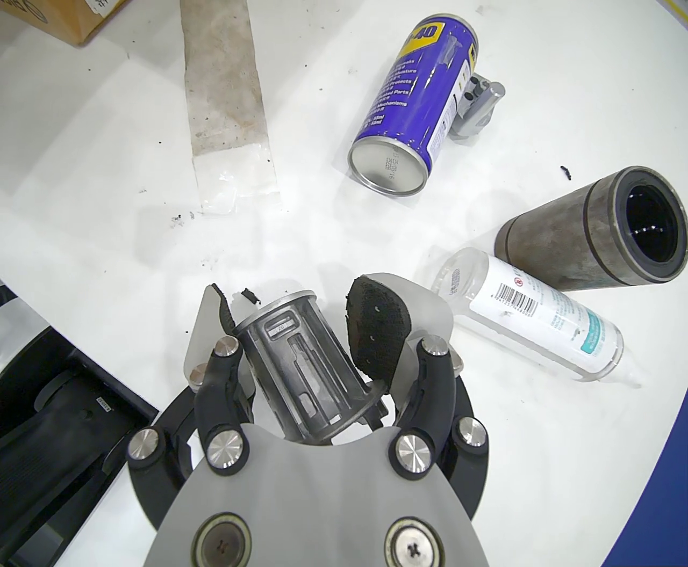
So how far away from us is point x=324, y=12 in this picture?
About 17.7 cm.
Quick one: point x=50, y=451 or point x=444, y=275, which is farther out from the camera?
Point x=50, y=451.
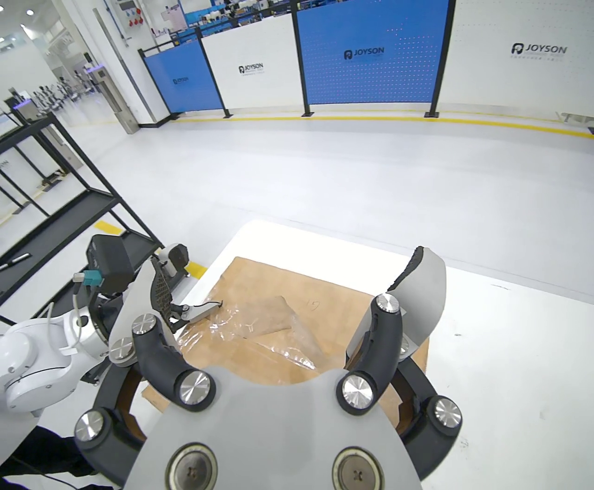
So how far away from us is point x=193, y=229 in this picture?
About 181.6 cm.
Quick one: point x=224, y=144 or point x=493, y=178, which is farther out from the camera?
Point x=224, y=144.
